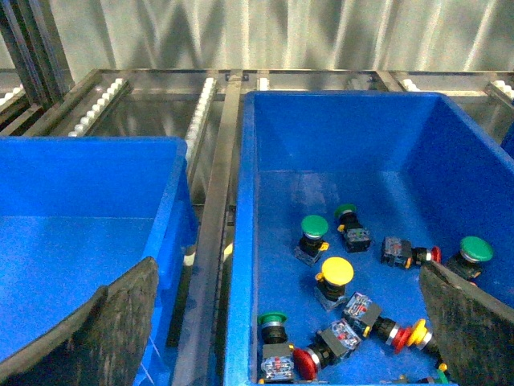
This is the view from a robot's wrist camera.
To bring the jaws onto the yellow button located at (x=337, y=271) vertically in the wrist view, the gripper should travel 8.4 inches down.
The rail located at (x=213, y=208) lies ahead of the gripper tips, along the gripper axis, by 14.3 inches.
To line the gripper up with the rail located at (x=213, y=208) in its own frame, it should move 3.1 inches to the left and 8.1 inches down.
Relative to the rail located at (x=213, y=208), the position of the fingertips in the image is lower.
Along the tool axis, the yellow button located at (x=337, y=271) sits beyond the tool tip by 8.8 inches.
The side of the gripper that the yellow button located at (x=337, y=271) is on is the right.
